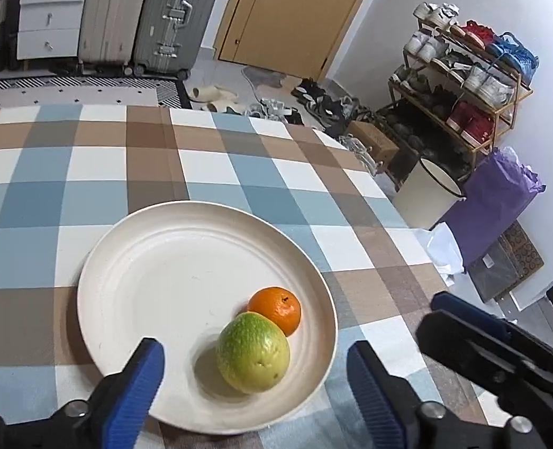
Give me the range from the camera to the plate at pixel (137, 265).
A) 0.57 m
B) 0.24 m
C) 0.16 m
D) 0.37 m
B

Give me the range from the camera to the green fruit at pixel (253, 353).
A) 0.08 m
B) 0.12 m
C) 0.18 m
C

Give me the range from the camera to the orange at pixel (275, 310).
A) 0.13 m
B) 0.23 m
B

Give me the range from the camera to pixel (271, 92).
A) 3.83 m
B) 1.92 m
B

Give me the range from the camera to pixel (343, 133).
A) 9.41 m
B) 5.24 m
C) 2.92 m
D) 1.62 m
D

